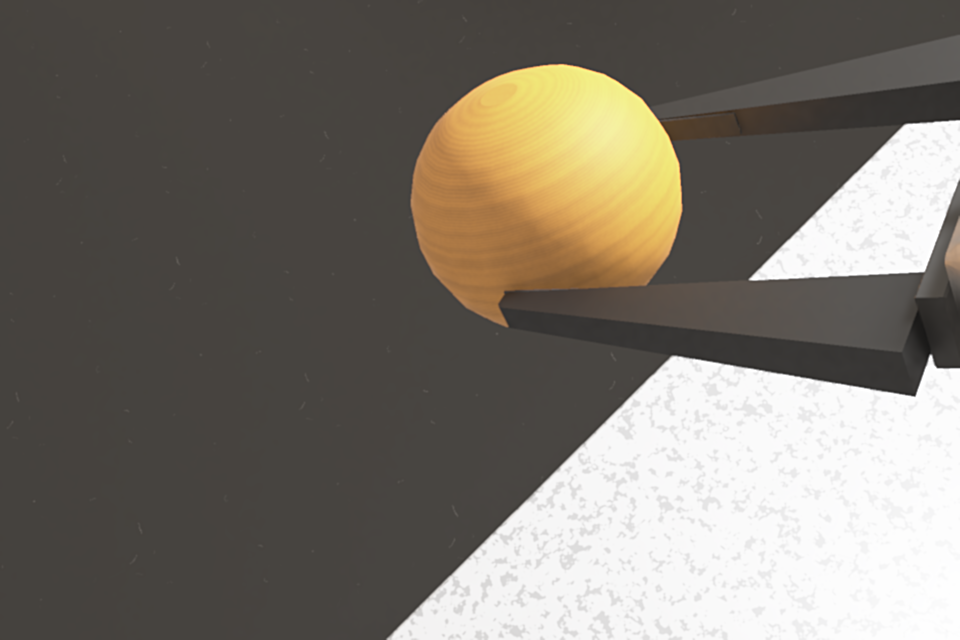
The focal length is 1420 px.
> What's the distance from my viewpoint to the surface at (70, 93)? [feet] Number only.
7.2
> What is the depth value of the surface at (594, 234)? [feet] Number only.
1.1
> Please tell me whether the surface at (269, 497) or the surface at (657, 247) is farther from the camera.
surface at (269, 497)
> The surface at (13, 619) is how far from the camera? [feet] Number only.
5.7
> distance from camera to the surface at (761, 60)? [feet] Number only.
6.6
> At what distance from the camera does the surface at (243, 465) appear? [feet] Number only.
5.9
